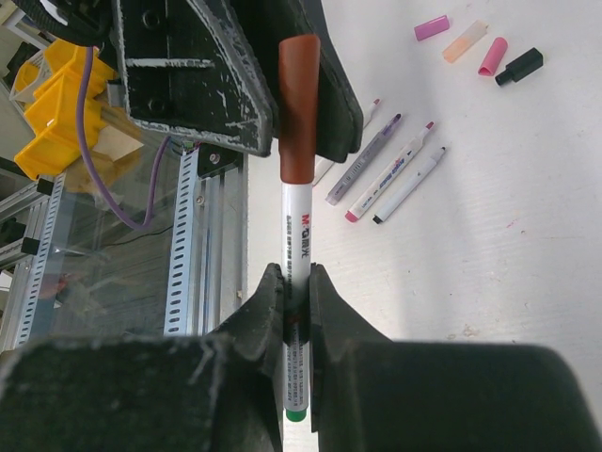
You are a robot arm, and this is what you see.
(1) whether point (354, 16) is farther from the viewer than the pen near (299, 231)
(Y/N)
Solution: Y.
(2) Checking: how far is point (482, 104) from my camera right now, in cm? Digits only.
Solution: 30.5
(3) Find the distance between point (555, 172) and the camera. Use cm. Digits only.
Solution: 26.1
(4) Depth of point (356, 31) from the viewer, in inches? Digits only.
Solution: 16.1
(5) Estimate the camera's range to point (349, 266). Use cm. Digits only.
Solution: 32.4
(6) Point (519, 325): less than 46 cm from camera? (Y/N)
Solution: Y.
